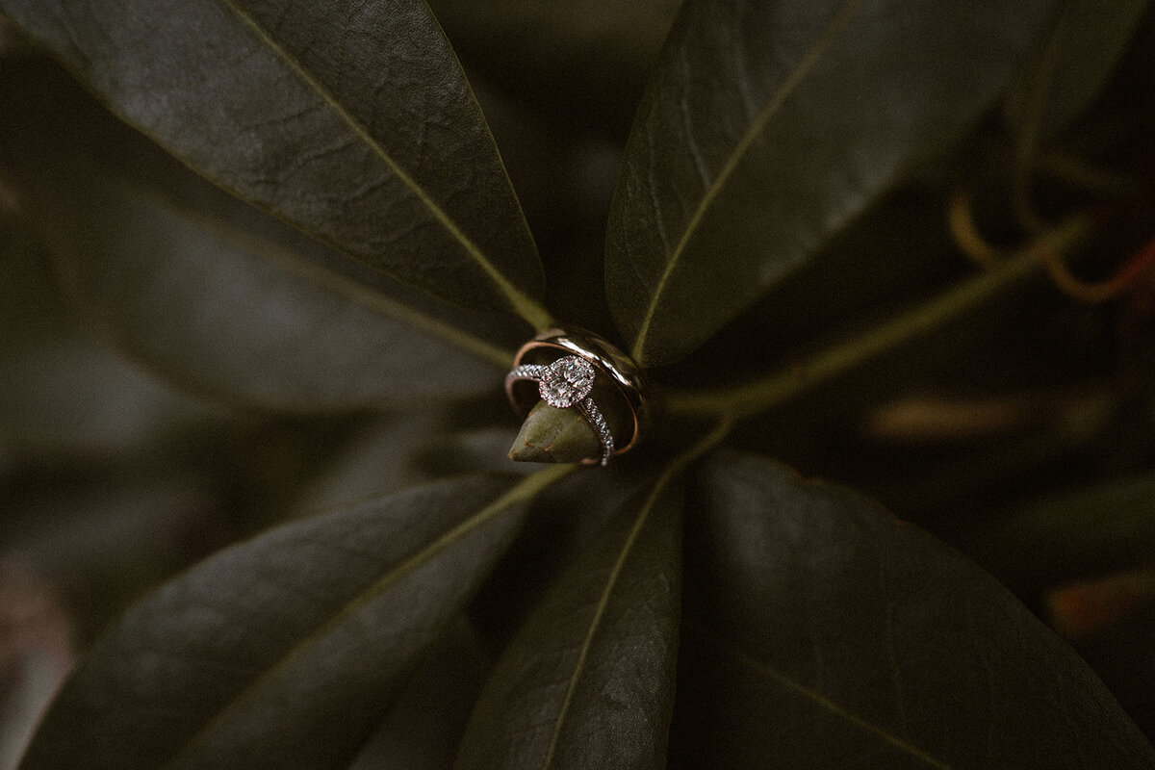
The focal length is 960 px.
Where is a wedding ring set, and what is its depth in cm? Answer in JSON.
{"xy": [577, 383], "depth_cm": 13.2}
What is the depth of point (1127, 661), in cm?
15.1
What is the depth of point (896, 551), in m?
0.128
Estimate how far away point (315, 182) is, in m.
0.129
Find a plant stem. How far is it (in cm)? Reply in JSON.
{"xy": [873, 337], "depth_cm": 17.2}
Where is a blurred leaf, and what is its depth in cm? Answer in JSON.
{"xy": [258, 316], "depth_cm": 17.3}
